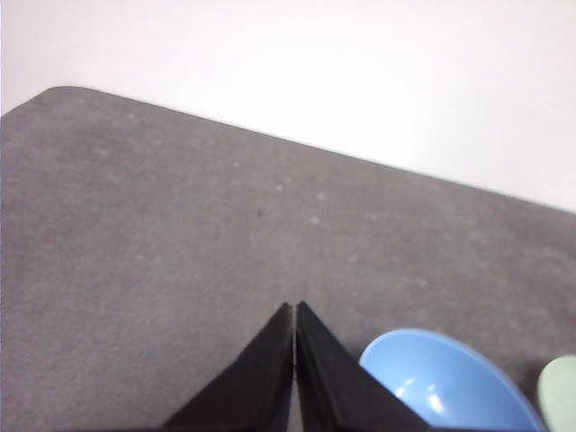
Which one's further back, the desk seen at (179, 225) or the spot at (270, 59)?
=> spot at (270, 59)
Which is further into the scene, the spot at (218, 330) or the spot at (364, 385)?
=> spot at (218, 330)
Find the distance between the blue bowl seen at (445, 382) and the camera. Measure in centimeters. Digits only.
=> 33.3
Of the spot at (349, 331) and the spot at (364, 104), is the latter farther from the camera? (Y/N)
=> Y
